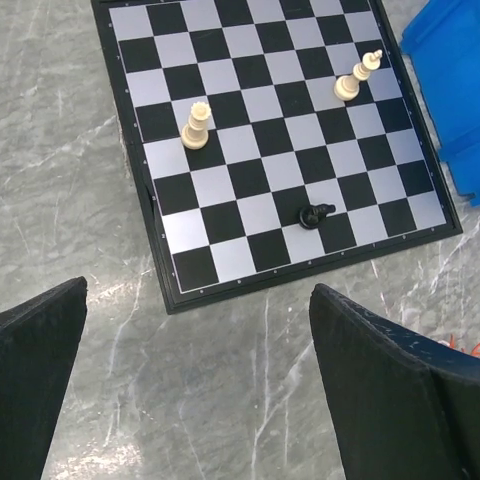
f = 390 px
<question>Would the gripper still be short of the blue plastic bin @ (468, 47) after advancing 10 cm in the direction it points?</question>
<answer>Yes.</answer>
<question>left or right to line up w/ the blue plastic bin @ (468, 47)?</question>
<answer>Right for the blue plastic bin @ (468, 47).</answer>
